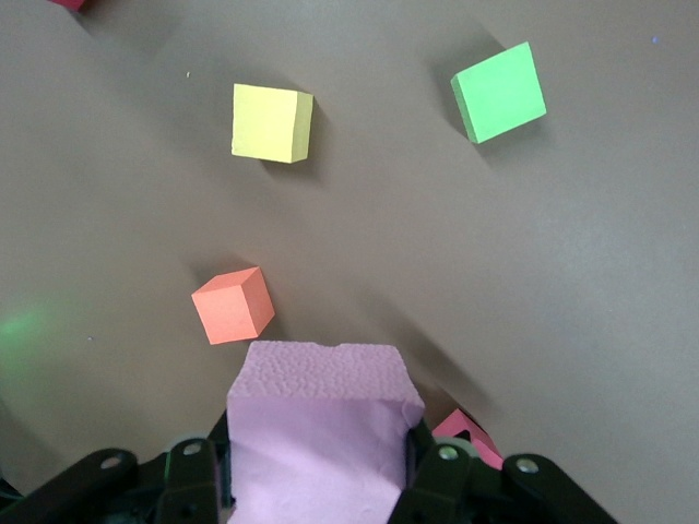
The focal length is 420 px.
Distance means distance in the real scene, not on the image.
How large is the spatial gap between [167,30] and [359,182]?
0.25m

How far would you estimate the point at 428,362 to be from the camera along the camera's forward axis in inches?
19.68

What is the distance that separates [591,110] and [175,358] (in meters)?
0.56

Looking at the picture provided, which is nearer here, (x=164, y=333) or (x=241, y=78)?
(x=241, y=78)

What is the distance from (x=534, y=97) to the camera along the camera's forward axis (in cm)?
34.5

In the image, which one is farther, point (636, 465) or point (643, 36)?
point (636, 465)

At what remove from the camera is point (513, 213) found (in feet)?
1.42

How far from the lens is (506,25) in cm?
38.5

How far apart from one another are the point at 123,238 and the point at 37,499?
476 mm

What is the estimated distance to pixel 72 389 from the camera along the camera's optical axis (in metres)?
0.60

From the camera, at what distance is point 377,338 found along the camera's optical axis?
500mm

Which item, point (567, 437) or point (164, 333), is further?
point (164, 333)

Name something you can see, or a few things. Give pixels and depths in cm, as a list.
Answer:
- pale pink block (320, 430): 12.4 cm

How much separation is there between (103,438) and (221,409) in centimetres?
20.6

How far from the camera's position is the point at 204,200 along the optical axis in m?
0.48

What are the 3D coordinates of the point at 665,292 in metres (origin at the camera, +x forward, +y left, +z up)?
(0.435, -0.324, -0.026)

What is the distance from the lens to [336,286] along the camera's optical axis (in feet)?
1.60

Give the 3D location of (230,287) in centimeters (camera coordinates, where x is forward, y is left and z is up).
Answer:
(44.4, 12.8, -2.2)
